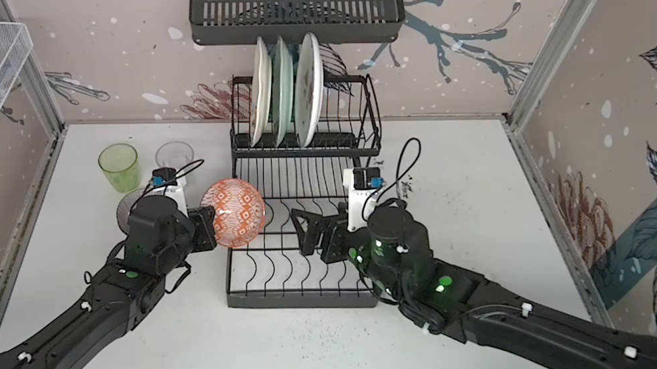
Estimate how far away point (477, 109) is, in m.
1.26
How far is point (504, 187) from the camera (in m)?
1.09
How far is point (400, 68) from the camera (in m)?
1.17
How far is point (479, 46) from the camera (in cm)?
111.6
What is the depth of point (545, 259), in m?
0.99
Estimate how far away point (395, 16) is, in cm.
94.2
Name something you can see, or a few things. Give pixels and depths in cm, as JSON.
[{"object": "pale green plate", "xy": [282, 75], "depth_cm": 77.9}]
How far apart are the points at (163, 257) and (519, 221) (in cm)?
79.3
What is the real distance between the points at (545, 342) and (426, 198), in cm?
60.7
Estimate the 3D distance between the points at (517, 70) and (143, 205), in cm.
97.0
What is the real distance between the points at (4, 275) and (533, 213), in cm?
115.0
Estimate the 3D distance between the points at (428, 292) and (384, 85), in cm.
71.6
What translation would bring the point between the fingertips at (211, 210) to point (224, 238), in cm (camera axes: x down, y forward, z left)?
4.6, -2.8, -2.6
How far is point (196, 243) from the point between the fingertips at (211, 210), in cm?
10.5
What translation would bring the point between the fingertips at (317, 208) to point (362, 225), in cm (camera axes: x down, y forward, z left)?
1.6, -8.9, -5.5
